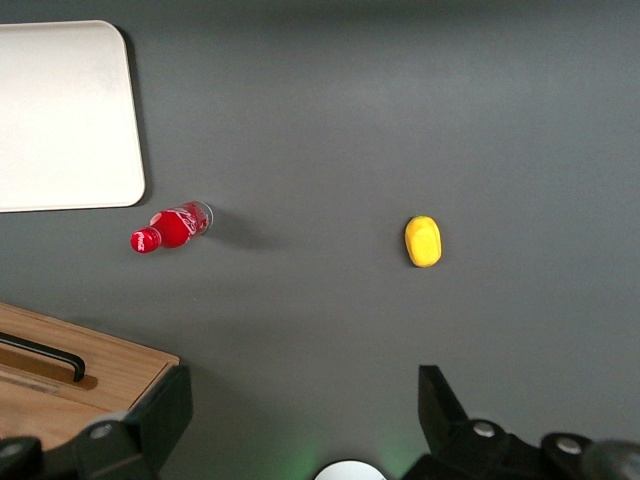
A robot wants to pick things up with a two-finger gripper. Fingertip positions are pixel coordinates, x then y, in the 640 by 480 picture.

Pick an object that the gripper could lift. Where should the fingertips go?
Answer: [[149, 215], [168, 252]]

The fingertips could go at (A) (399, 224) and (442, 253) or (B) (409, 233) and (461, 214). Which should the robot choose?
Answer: A

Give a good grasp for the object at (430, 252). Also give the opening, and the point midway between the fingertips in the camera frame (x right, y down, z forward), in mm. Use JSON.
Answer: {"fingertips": [[398, 243], [442, 236]], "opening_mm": 71, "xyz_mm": [151, -1, 609]}

